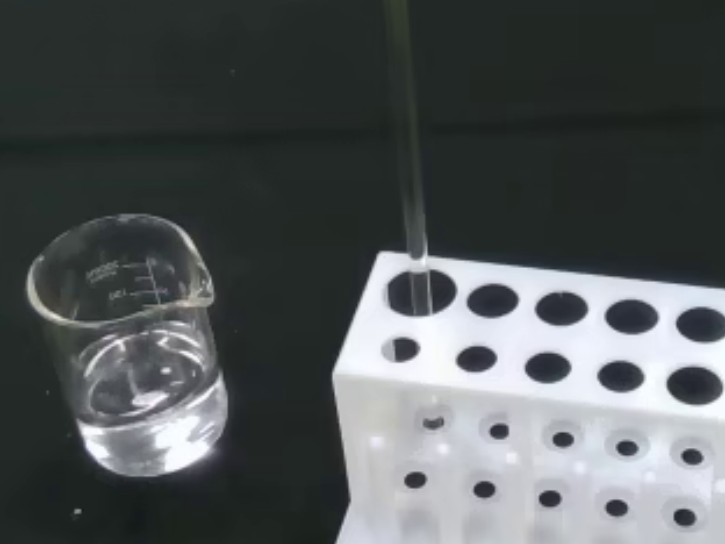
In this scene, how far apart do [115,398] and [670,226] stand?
0.973 feet

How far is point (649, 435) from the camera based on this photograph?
1.750ft

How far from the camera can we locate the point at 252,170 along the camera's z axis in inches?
31.14

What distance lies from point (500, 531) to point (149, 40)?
17.42 inches

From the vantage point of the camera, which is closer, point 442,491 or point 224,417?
point 442,491

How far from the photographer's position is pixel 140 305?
65.3 cm

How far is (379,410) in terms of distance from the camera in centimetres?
56.3

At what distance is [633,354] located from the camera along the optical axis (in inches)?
21.41

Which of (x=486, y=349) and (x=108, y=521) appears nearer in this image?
(x=486, y=349)

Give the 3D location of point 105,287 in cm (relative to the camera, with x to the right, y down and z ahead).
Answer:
(-11.1, 0.6, 64.0)

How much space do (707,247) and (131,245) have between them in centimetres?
28.8

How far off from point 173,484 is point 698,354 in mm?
240

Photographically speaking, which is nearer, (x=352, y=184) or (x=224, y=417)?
(x=224, y=417)

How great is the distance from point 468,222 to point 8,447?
0.248 metres

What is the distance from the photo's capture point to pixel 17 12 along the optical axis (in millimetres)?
925

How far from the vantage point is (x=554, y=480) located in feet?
1.823

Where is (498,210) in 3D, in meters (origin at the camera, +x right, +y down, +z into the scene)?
(0.072, -0.032, 0.748)

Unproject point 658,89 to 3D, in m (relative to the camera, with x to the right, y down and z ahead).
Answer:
(0.172, -0.106, 0.812)

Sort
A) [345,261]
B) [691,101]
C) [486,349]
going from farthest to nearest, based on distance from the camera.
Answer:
[691,101] > [345,261] > [486,349]

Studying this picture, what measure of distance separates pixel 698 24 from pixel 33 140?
0.399 m

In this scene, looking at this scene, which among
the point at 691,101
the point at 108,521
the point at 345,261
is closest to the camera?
the point at 108,521

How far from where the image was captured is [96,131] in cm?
82.9

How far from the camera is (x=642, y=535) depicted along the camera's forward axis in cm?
55.6
